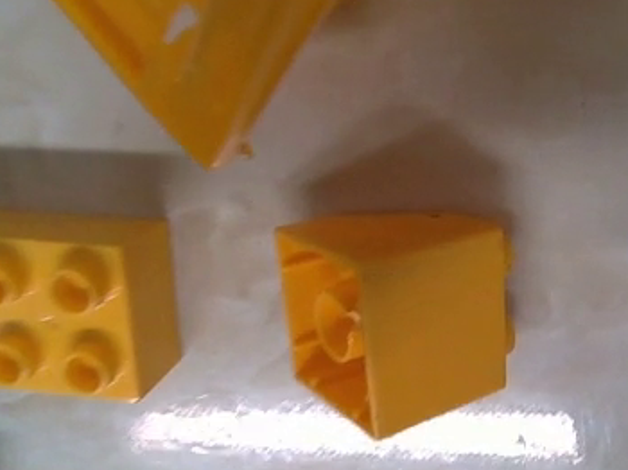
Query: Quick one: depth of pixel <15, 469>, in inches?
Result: Roughly 7.0 in.
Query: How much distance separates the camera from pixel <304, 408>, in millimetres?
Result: Roughly 152 mm.
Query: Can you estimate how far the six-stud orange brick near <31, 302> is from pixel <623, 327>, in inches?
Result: Roughly 4.4 in.
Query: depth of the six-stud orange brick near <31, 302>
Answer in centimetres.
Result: Roughly 13.8 cm.
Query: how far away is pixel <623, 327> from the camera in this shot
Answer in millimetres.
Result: Roughly 129 mm.
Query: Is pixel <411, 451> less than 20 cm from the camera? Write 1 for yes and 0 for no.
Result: 1
